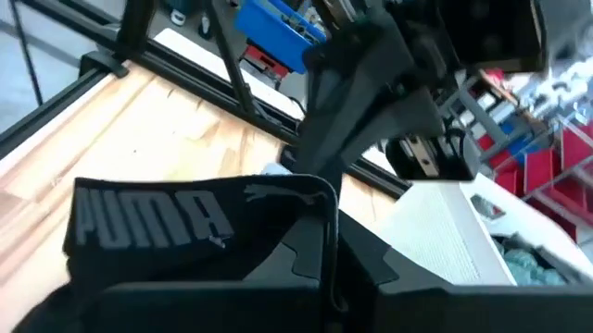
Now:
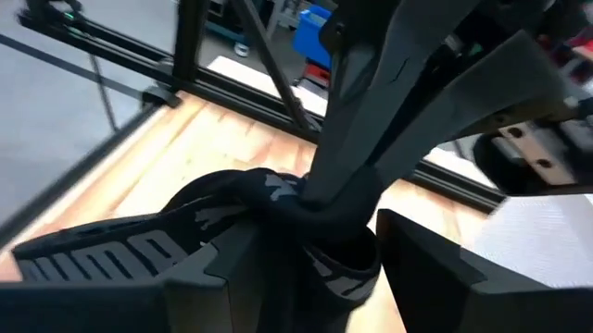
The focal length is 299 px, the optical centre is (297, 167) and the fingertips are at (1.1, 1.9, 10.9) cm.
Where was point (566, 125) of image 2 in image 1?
[440, 139]
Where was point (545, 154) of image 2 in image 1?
[426, 156]
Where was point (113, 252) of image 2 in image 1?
[157, 202]
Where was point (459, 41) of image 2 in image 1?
[395, 79]
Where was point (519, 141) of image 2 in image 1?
[414, 145]
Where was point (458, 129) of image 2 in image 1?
[386, 136]
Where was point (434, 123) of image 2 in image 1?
[376, 131]
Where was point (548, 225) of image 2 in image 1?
[435, 208]
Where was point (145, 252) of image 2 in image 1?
[187, 208]
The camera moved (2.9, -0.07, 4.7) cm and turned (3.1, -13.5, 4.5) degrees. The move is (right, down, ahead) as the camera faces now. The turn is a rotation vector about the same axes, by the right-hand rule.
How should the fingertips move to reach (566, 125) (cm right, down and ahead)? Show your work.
In image 1: (440, 139)
Lens distortion: small, but there's too little parallax to triangulate reliably
Estimated depth ≈ 12.2 cm
Right of the camera ≈ 11.1 cm
Down from the camera ≈ -1.8 cm
Offset = (right, down, depth) - fingertips = (11.1, -1.8, 12.2) - (1.1, 1.9, 10.9) = (10.0, -3.7, 1.3) cm
Between the fingers? no
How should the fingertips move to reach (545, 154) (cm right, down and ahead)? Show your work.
In image 1: (426, 156)
Lens distortion: small, but there's too little parallax to triangulate reliably
Estimated depth ≈ 12.4 cm
Right of the camera = (x - centre x) · depth / focal length = (545 - 297) · 12.4 / 299 = 10.3 cm
Down from the camera = (y - centre y) · depth / focal length = (154 - 167) · 12.4 / 299 = -0.5 cm
Offset = (right, down, depth) - fingertips = (10.3, -0.5, 12.4) - (1.1, 1.9, 10.9) = (9.2, -2.4, 1.5) cm
Between the fingers? no
